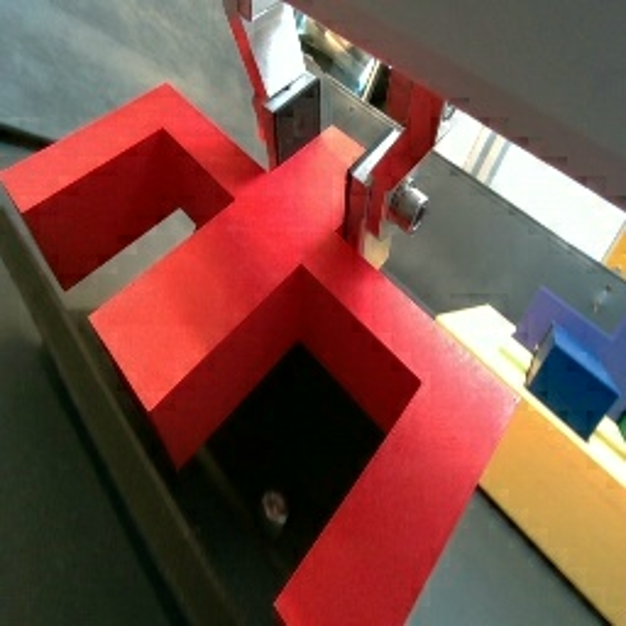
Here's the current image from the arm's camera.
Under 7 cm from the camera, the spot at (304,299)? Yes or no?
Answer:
No.
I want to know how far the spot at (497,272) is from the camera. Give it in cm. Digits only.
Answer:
49.9
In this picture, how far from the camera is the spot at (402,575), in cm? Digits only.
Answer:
7.6
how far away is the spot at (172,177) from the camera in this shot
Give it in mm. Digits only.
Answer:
150
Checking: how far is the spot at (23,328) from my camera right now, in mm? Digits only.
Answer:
142
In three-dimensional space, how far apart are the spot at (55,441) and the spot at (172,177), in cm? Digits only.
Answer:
8.1
